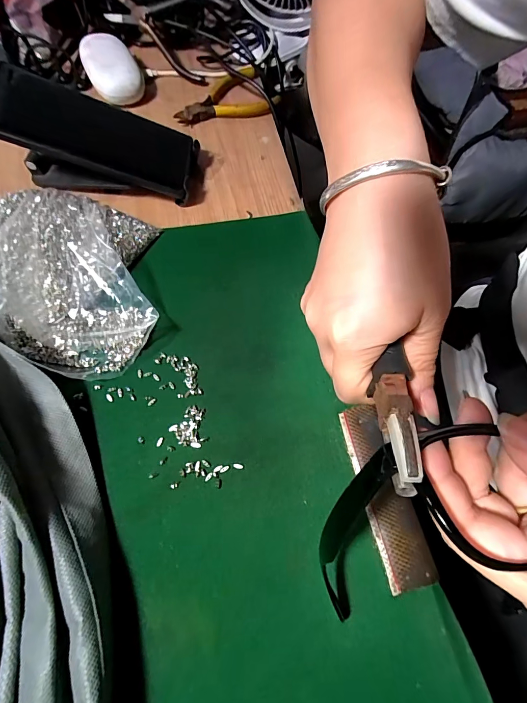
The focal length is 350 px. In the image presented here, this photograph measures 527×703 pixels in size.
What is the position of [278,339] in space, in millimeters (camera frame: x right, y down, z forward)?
(12, -10, 289)

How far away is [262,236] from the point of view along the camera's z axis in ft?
1.08

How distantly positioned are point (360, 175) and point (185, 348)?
18.4cm

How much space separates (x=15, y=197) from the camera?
0.29m

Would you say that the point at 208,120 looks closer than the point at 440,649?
No

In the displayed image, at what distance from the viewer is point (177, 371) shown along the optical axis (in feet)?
0.90

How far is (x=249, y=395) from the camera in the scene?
0.27 metres

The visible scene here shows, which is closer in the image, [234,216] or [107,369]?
[107,369]

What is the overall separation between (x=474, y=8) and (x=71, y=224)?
30.1 cm

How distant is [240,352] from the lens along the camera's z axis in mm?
284

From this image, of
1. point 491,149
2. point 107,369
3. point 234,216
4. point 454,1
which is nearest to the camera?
point 454,1

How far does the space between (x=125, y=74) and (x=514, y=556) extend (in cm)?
51.5

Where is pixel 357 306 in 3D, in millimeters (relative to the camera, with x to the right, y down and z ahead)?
(39, -18, 145)

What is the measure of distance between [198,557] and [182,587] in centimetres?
1.8

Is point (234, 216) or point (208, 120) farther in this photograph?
point (208, 120)

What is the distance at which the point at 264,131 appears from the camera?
39.9cm

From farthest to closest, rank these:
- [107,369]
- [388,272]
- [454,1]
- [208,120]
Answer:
1. [208,120]
2. [107,369]
3. [454,1]
4. [388,272]

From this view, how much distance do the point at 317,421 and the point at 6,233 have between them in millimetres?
285

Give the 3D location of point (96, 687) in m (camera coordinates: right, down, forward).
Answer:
(-0.085, 0.170, 0.178)

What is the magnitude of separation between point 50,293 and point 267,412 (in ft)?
0.64

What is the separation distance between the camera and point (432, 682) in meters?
0.20

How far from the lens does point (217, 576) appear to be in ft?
0.73

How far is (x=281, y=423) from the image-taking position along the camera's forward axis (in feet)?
0.87
